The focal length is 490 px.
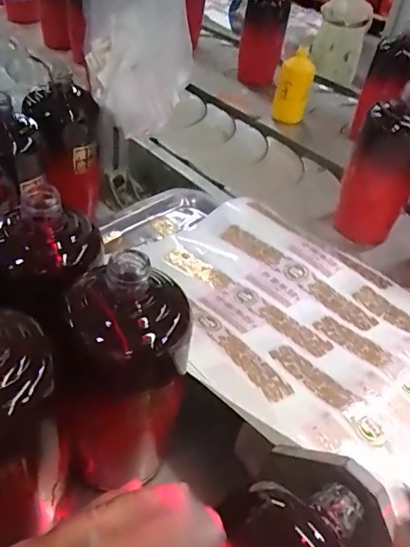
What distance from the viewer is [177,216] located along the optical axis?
571mm

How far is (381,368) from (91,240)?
263 mm

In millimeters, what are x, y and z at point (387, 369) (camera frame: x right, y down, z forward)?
(155, 82, 418)

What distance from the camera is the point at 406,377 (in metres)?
0.416

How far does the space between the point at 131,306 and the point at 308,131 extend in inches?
26.88

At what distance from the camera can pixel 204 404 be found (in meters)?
0.375

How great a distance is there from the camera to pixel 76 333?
0.283m

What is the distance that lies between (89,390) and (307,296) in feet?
0.896

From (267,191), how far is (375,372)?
1.128 ft

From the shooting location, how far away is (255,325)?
1.456 feet

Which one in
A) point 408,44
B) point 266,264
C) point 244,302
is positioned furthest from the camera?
point 408,44

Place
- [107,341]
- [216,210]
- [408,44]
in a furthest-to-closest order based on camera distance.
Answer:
[408,44]
[216,210]
[107,341]

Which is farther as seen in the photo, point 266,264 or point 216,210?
point 216,210

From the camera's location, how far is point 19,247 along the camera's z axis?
1.039 feet

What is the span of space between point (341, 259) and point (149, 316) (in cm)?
32.7

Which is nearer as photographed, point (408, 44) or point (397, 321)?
point (397, 321)

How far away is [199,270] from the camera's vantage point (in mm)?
494

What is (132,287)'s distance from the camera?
0.892ft

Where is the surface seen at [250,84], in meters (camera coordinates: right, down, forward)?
(0.090, -0.372, 0.950)

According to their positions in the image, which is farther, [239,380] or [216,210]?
[216,210]

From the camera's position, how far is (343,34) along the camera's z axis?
101.2 cm

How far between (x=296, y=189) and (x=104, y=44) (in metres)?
0.332

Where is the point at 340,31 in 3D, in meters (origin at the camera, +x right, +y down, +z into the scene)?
(0.283, -0.505, 1.010)
